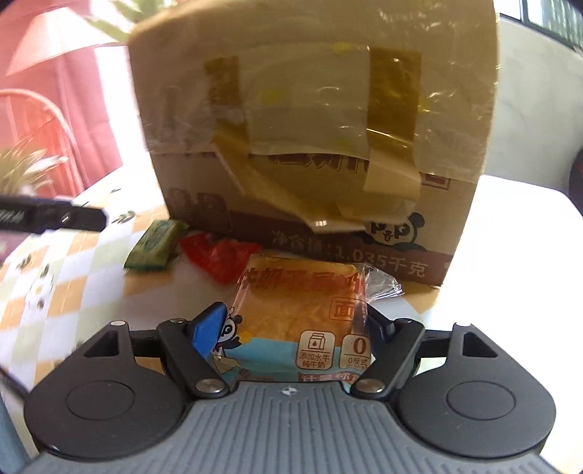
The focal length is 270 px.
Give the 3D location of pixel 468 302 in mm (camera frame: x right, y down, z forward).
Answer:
(142, 48, 179)

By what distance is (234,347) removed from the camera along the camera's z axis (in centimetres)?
10.6

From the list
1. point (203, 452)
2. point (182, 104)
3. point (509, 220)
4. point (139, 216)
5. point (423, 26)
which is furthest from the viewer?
point (139, 216)

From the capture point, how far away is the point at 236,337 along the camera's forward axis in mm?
110

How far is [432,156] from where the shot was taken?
13.6 cm

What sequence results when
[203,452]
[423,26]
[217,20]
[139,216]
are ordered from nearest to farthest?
[203,452], [423,26], [217,20], [139,216]

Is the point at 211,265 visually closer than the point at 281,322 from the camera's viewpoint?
No

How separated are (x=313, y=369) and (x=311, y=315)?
2.4 centimetres

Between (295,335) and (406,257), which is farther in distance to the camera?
(406,257)

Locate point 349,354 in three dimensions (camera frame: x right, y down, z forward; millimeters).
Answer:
(24, 45, 102)

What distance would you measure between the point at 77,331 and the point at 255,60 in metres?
0.263

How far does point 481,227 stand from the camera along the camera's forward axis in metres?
0.247

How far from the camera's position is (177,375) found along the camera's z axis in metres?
0.063

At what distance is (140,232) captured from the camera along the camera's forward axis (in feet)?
0.968

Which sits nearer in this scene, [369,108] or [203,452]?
[203,452]

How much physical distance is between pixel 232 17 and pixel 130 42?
0.120 meters

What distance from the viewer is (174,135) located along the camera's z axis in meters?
0.207

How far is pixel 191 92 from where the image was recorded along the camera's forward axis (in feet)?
0.566

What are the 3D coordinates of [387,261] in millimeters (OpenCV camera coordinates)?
(75, 14, 198)

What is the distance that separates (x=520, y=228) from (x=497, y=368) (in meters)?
0.294

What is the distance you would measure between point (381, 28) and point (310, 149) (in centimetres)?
8.7

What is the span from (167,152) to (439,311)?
266 millimetres

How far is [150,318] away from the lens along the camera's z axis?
0.196 meters
